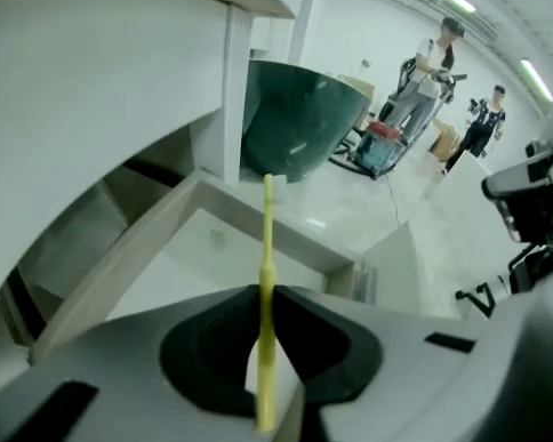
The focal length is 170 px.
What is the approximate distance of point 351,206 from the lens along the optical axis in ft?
3.714

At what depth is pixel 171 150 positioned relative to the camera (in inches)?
7.83

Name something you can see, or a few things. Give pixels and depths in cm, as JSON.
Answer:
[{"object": "thin yellow stick", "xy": [267, 242], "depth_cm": 12.0}, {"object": "open drawer", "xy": [134, 254], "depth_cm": 13.7}]

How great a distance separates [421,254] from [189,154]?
0.929ft

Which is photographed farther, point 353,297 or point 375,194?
point 375,194

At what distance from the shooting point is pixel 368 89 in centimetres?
190.1

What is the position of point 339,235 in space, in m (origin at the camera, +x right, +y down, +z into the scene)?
(0.357, 0.087, 0.951)

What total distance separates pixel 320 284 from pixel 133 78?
0.851 feet

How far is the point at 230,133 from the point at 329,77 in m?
0.477

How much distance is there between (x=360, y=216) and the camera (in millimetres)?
1096

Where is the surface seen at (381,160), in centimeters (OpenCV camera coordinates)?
(95.7, -53.0, 138.3)

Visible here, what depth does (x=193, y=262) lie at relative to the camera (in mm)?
192

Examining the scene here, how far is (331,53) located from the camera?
2.373 m

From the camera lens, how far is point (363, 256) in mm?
204

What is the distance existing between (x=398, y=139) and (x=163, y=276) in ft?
5.858

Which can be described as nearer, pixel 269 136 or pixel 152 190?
pixel 152 190

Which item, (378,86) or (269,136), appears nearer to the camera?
(269,136)

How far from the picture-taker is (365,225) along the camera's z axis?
105.5cm
